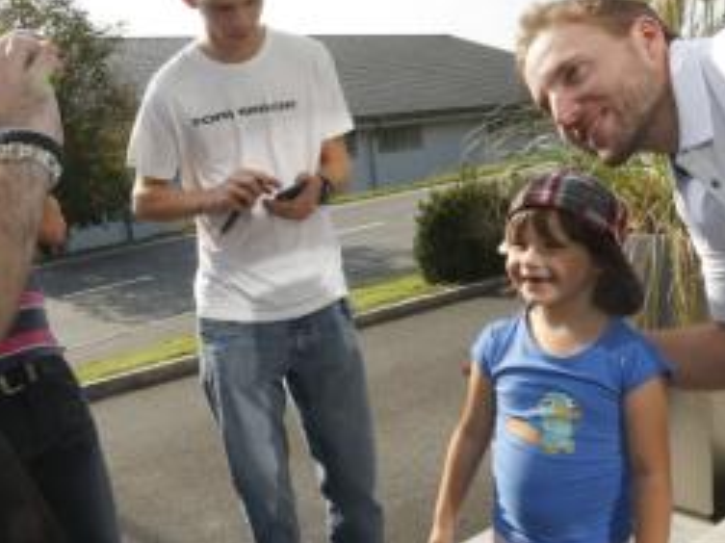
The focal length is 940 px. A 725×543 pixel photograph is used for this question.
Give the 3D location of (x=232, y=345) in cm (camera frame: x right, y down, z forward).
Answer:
(-42, 24, 303)

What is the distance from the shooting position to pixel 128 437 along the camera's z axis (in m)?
6.43

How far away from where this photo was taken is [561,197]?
233cm

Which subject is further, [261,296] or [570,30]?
[261,296]

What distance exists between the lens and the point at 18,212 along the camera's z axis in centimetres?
125

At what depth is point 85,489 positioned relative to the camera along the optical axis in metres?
2.48

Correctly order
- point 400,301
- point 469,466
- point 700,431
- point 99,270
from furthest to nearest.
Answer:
point 99,270, point 400,301, point 700,431, point 469,466

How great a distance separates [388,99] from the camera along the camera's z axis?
38.4 metres

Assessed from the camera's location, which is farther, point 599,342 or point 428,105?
point 428,105

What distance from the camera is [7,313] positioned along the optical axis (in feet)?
3.82

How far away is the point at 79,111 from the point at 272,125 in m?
19.8

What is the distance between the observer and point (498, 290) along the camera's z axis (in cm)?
1081

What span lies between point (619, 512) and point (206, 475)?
12.3 feet

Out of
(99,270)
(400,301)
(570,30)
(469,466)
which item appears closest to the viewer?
(570,30)

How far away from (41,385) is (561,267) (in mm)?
1358

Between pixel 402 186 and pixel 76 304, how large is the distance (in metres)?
19.5

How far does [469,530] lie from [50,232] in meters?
2.75

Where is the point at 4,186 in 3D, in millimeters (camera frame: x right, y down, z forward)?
(-499, -119, 1274)

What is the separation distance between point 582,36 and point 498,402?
91 centimetres

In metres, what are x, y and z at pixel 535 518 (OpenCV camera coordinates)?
(0.40, 0.58, 2.25)

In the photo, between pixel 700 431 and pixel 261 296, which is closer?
pixel 261 296

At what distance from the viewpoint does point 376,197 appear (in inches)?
1141

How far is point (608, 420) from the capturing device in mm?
2244
